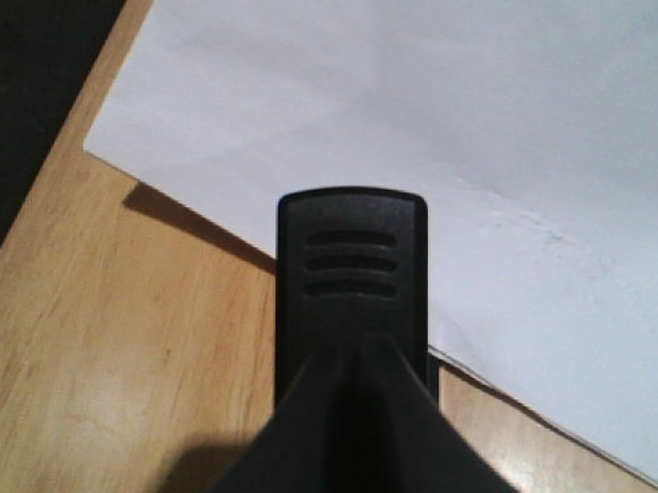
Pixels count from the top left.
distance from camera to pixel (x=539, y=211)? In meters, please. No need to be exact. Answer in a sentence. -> Seen from the camera, pixel (x=539, y=211) lies at a depth of 0.22 meters.
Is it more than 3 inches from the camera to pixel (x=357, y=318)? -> Yes
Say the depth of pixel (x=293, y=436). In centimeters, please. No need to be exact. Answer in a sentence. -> Pixel (x=293, y=436) has a depth from the camera of 8 centimeters.
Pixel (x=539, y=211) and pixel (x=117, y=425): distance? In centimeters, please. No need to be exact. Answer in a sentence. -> A string stretched from pixel (x=539, y=211) to pixel (x=117, y=425) would measure 16 centimeters.
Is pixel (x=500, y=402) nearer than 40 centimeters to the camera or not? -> Yes
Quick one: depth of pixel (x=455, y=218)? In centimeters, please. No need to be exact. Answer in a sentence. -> The distance from the camera to pixel (x=455, y=218) is 23 centimeters.
